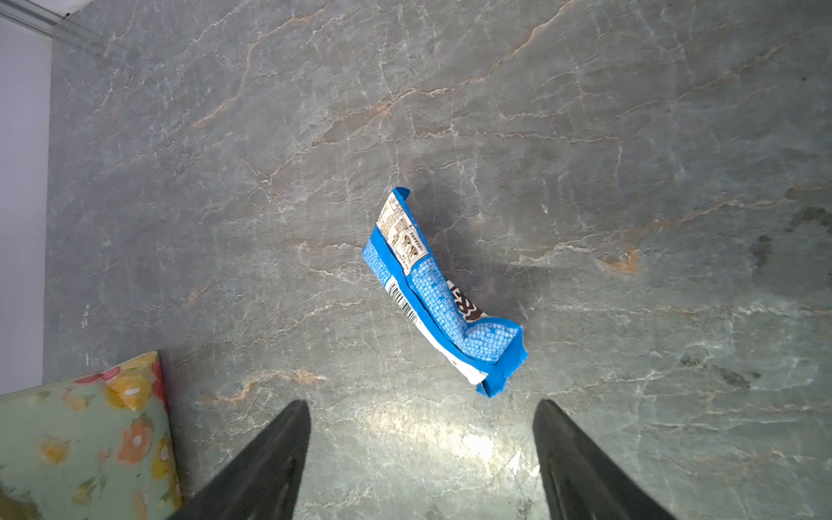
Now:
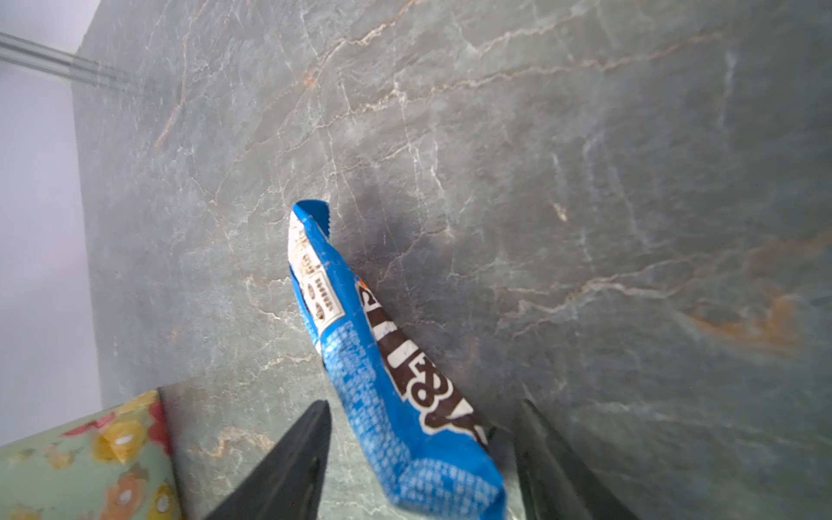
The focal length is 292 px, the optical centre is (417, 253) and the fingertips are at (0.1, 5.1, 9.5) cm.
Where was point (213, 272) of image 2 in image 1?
[258, 239]
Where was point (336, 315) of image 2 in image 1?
[424, 253]
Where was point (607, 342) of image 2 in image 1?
[563, 275]
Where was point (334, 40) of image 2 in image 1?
[407, 88]
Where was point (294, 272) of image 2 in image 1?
[386, 231]
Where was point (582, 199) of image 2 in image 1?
[555, 203]
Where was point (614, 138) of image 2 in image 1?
[572, 175]
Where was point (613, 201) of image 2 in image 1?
[570, 205]
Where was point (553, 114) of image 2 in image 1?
[544, 159]
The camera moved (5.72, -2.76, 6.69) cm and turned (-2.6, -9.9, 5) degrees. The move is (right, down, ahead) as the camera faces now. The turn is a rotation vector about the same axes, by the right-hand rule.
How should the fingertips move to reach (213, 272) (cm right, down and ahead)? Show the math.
Match in image 1: (258, 239)
Lens distortion: small
Corrected for the turn = (258, 239) rotated by (2.6, 9.9, -5) degrees = (317, 238)
Shift in x = 317 - 213 = 104 px
Pixels from centre = 317 - 417 = -100 px
Depth = (focal length × move right - pixels from centre × move ahead) / shift = (292 × 5.72 - (-100) × 6.69) / 104 = (1670.24 - (-669)) / 104 = 2339.24 / 104 = 22.5 cm
Right of the camera = (x - centre x) × depth / focal length = (213 - 417) × 22.5 / 292 = -15.7 cm
Down from the camera = (y - centre y) × depth / focal length = (272 - 253) × 22.5 / 292 = 1.5 cm
From the fingertips = (right, down, depth) - fingertips = (-15.7, 1.5, 22.5) - (0.1, 5.1, 9.5) = (-15.8, -3.6, 13.0) cm
Between the fingers? no
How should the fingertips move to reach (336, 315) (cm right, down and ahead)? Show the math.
Match in image 1: (424, 253)
Lens distortion: small
Corrected for the turn = (424, 253) rotated by (2.6, 9.9, -5) degrees = (475, 237)
Shift in x = 475 - 336 = 139 px
Pixels from centre = 475 - 417 = 58 px
Depth = (focal length × move right - pixels from centre × move ahead) / shift = (292 × 5.72 - 58 × 6.69) / 139 = (1670.24 - 388.02) / 139 = 1282.22 / 139 = 9.2 cm
Right of the camera ≈ -2.6 cm
Down from the camera ≈ 1.8 cm
From the fingertips = (right, down, depth) - fingertips = (-2.6, 1.8, 9.2) - (0.1, 5.1, 9.5) = (-2.7, -3.3, -0.3) cm
Between the fingers? no
